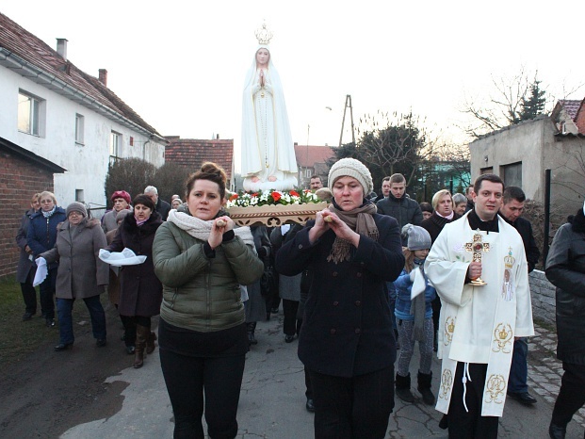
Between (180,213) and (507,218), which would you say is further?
(507,218)

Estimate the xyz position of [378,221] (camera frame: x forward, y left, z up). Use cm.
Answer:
(282, -52, -1)

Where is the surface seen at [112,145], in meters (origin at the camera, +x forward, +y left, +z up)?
(21.26, 8.02, 3.30)

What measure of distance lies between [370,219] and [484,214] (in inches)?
46.5

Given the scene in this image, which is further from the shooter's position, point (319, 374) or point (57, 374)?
point (57, 374)

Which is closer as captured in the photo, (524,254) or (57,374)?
(524,254)

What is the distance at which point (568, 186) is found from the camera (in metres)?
10.6

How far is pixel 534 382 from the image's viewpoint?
5.04 meters

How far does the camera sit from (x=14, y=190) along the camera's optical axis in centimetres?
1087

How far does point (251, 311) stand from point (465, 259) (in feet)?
10.8

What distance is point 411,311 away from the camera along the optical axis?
14.9 feet

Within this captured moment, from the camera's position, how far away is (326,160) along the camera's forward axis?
28.4 metres

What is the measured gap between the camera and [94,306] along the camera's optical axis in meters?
6.24

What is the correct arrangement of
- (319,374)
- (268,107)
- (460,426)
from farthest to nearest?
1. (268,107)
2. (460,426)
3. (319,374)

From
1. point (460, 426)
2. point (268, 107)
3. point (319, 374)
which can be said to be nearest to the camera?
point (319, 374)

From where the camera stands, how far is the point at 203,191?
3114mm

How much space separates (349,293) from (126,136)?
21.8 meters

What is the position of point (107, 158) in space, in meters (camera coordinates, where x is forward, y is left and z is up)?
(19.86, 7.69, 2.53)

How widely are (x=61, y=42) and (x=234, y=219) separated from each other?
22465 millimetres

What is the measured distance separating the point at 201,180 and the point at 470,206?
5.93 metres

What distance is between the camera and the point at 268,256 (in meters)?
5.82

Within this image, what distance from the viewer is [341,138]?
27.9m

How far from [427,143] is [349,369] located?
2085cm
